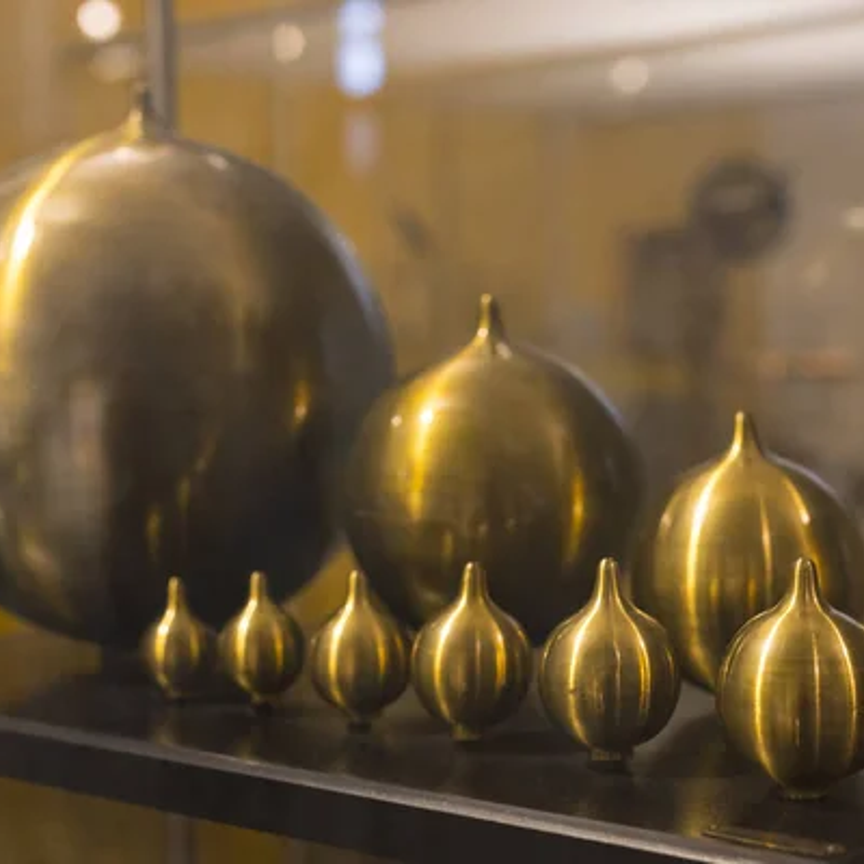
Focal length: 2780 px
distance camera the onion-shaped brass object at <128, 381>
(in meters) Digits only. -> 1.245
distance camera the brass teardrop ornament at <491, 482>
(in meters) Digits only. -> 1.202
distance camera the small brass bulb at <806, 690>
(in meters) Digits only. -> 0.994
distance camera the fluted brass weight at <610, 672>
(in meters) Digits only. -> 1.046
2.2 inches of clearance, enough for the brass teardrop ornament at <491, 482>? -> no
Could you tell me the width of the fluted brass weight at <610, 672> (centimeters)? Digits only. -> 5.2
